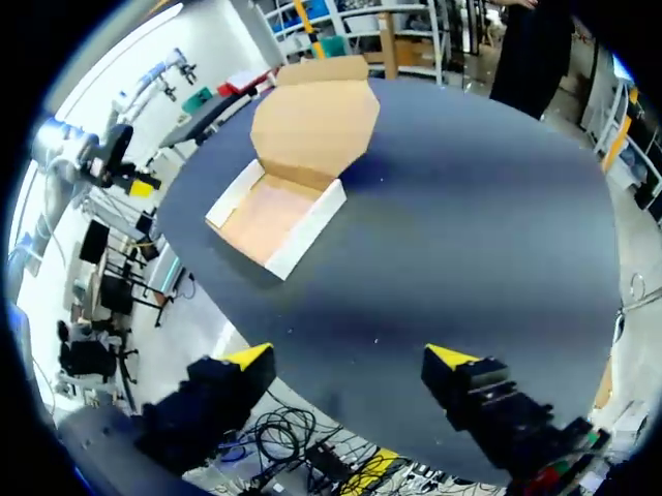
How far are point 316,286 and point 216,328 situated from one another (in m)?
1.29

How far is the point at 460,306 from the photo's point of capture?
0.21 m

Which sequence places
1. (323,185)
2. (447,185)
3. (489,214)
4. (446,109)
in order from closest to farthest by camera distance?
(489,214)
(447,185)
(323,185)
(446,109)

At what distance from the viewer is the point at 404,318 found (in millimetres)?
219

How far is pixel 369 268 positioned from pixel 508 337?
0.597ft

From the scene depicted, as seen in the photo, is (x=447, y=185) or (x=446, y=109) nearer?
(x=447, y=185)

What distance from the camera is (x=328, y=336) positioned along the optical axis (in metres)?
0.23

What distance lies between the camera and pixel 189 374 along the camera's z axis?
0.06 m

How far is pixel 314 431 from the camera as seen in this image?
0.74 metres

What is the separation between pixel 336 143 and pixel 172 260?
1708mm

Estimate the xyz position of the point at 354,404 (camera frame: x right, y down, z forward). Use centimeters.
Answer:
(0.9, 14.9, 19.7)

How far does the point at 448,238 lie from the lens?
0.779 ft

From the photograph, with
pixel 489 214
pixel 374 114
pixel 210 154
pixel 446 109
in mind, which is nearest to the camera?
pixel 374 114

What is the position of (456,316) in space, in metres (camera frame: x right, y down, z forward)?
(0.117, 0.055, 0.204)

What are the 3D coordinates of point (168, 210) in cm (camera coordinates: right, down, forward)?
(-55.3, -17.1, 48.8)

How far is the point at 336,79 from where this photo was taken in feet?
0.69

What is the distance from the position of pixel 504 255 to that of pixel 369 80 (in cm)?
60.8

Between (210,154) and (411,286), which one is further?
(210,154)

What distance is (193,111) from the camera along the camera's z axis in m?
1.28

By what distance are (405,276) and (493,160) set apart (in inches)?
9.94

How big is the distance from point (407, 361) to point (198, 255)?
1.306ft

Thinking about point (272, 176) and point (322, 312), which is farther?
point (272, 176)

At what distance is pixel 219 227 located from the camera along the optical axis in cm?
34.7
